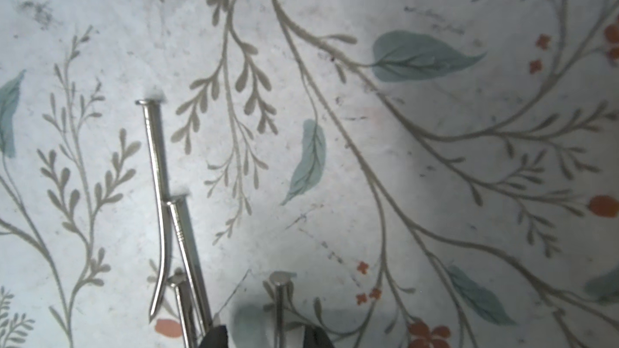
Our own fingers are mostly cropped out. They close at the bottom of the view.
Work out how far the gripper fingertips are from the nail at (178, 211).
about 5.0 centimetres
